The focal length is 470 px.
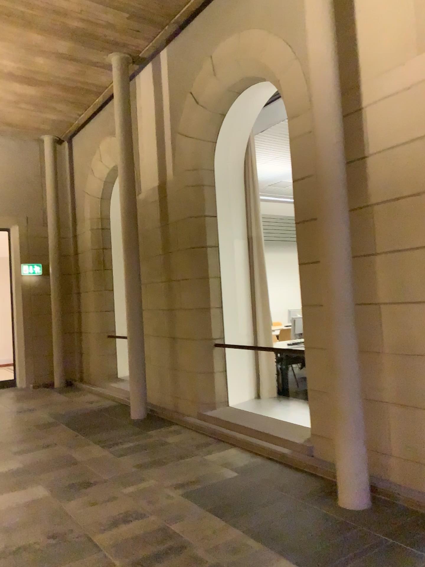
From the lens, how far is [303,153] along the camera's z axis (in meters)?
4.25

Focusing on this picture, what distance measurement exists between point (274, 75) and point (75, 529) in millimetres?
4290

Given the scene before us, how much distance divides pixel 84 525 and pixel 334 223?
265 centimetres

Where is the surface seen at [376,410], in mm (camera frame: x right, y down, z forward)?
(1302, 1046, 3725)

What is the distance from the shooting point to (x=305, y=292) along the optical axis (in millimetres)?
4238

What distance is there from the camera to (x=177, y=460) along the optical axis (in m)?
4.30

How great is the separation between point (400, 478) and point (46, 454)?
3.26 metres

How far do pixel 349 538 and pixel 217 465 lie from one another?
5.02 ft

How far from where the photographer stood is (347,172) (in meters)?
3.83

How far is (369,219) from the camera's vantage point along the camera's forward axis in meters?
3.70

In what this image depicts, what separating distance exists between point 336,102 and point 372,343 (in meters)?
1.85

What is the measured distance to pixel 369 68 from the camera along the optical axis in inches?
145

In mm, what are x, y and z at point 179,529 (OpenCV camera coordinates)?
(-207, 1615, 3023)

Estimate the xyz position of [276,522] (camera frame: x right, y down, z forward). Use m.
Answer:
(0.42, 1.58, 3.03)

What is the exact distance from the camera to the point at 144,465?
13.9 feet

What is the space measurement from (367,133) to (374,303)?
1.34 metres

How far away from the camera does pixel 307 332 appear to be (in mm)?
4266

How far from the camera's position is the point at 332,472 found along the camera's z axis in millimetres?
3605
